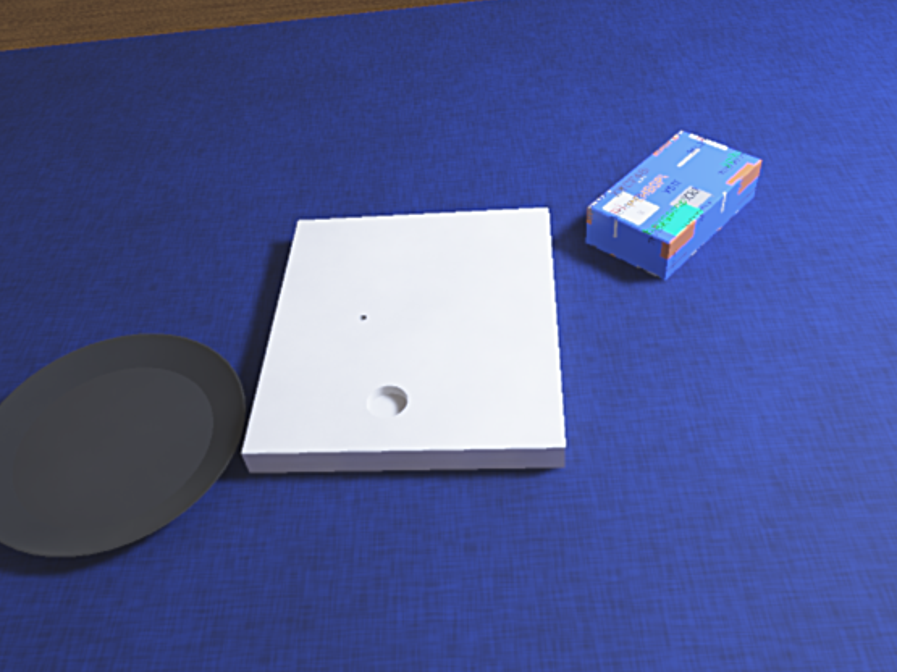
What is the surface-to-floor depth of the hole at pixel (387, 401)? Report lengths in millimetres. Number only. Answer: 7
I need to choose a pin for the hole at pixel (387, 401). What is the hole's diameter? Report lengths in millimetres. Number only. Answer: 21
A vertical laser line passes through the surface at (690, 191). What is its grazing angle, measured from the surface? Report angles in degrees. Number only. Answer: 90
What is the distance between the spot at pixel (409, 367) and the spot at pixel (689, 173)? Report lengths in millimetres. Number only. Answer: 212
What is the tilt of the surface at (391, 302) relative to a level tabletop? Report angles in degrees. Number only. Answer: 0
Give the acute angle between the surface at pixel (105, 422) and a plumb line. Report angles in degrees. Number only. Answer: 90
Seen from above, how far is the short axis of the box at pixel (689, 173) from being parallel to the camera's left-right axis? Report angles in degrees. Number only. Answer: 48
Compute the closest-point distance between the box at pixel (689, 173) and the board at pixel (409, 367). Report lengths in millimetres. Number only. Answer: 22
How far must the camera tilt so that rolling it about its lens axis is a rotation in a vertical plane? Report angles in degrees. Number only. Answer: 46
